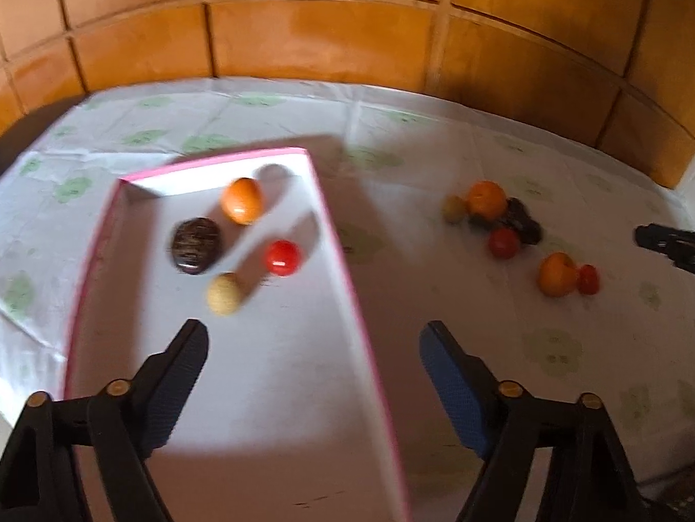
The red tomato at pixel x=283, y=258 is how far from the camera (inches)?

8.3

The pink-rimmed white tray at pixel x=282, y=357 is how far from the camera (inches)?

7.3

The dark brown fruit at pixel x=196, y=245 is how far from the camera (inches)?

8.3

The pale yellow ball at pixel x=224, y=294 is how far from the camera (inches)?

7.4

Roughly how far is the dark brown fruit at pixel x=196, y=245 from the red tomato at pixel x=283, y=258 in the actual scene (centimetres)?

6.3

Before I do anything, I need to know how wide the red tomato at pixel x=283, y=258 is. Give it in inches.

1.0

